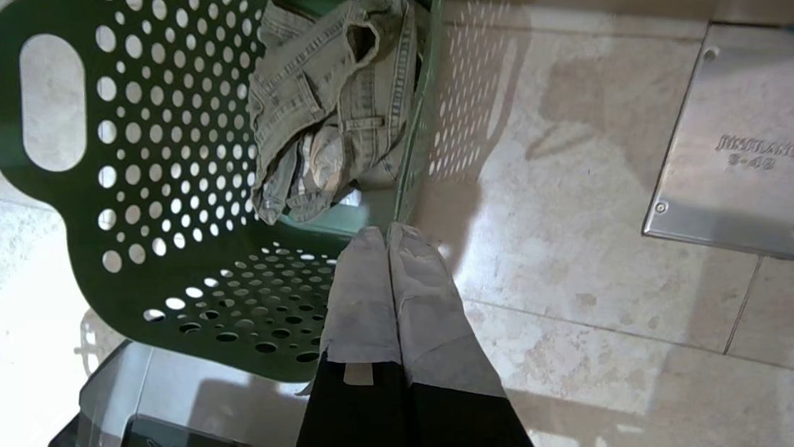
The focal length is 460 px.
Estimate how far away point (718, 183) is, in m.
0.499
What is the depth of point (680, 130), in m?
0.493
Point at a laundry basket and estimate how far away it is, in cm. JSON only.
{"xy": [202, 280], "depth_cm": 51.0}
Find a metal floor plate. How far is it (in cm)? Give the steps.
Pixel: (728, 195)
Endpoints: (721, 246), (759, 27)
Apparent span = √((759 - 721)² + (246 - 27)²) = 222 px
Actual span ≈ 22.5 cm
Distance = focal length × actual span / apparent span = 460 × 22.5 / 222 = 46.6 cm
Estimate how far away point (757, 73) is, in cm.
46.3
